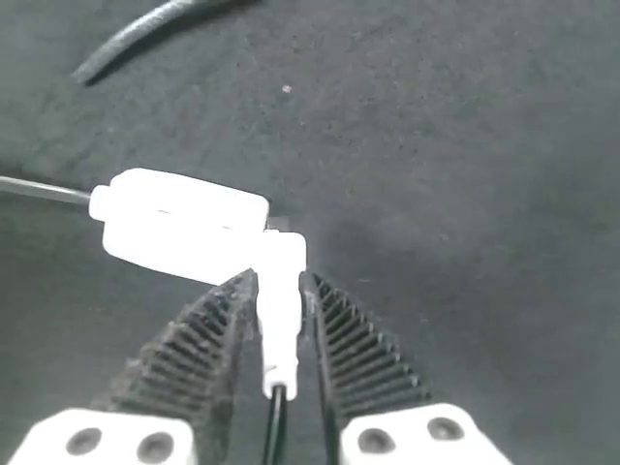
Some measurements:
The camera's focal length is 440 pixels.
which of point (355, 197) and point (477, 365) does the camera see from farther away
point (477, 365)
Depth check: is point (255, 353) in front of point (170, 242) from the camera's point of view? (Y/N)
N
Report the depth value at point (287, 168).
6.1 inches
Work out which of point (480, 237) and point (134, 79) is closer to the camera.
point (134, 79)
